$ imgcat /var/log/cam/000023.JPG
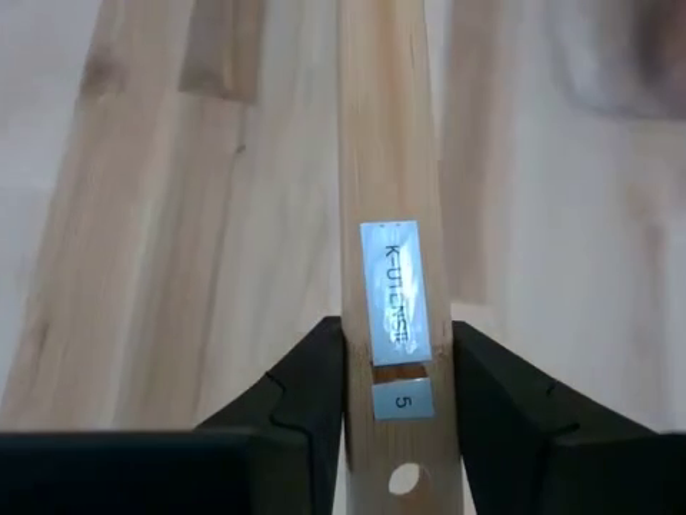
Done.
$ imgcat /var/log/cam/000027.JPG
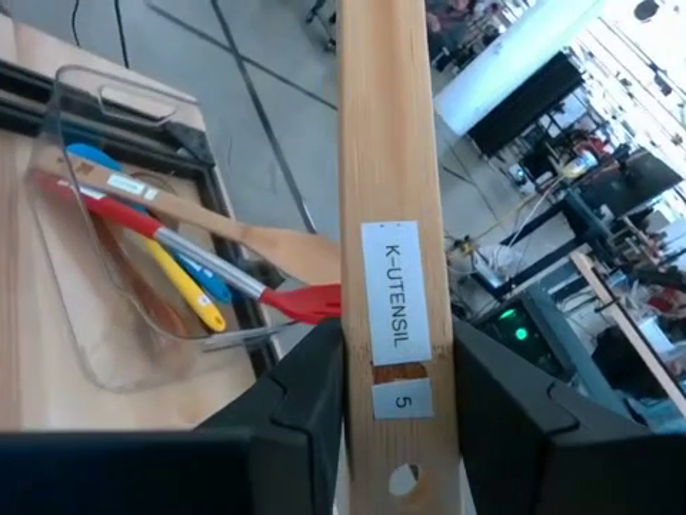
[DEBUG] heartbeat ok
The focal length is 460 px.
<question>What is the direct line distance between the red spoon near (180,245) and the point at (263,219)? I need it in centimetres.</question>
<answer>187.7</answer>
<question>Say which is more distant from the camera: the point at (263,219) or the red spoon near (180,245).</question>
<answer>point at (263,219)</answer>
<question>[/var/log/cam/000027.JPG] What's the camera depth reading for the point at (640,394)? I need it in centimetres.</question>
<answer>271.9</answer>
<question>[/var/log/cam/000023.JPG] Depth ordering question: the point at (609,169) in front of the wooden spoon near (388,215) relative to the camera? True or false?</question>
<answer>false</answer>
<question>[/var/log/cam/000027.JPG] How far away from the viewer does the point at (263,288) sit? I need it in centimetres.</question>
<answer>39.3</answer>
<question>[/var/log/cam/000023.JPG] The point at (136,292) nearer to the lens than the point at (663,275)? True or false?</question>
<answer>true</answer>
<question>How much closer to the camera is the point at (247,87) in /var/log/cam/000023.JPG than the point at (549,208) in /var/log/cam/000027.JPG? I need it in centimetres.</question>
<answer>330.1</answer>
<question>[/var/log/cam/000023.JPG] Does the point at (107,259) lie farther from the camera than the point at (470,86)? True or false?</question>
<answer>false</answer>
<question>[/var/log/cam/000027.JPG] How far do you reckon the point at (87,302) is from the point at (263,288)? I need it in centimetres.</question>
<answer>14.3</answer>
